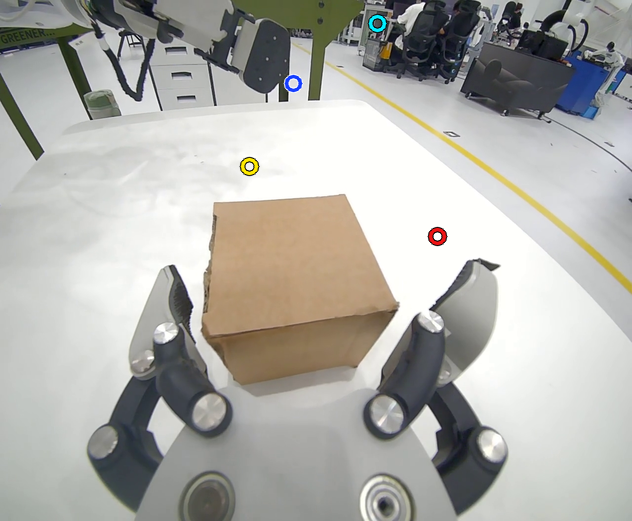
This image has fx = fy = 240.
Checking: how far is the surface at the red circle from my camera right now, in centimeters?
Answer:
24.0 centimetres.
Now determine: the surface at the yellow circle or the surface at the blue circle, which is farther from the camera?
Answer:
The surface at the blue circle.
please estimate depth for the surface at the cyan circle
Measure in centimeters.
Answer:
358.0 centimetres.
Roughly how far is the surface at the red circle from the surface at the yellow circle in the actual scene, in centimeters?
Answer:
24.8 centimetres.
